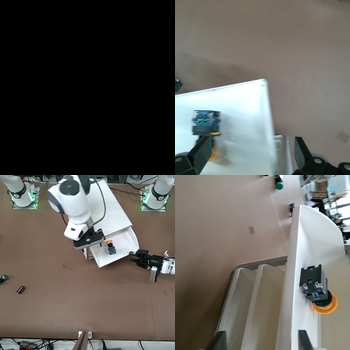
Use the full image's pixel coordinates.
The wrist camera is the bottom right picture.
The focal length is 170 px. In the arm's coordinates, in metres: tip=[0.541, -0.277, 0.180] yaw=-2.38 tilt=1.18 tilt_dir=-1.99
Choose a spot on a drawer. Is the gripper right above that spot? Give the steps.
Drawer: pixel (307, 253)
Going straight down, the gripper lands at: (262, 337)
Gap right in the image ~ 0.116 m
Gap up in the image ~ 0.124 m
Image right, in the arm's axes = (cos(yaw), sin(yaw)) = (cos(-2.38), sin(-2.38)) = (-0.724, -0.690)
Image up, in the arm's axes = (-sin(yaw), cos(yaw)) = (0.690, -0.724)
Move = gap right * image right + gap up * image up = 0.116 * (-0.724, -0.690) + 0.124 * (0.690, -0.724) = (0.002, -0.170) m
New position = tip + move = (0.541, -0.277) + (0.002, -0.170) = (0.543, -0.447) m
Length of the move = sqrt(0.002**2 + (-0.170)**2) = 0.170 m
Lined up (within 0.02 m)? 0.170 >= 0.02, so no
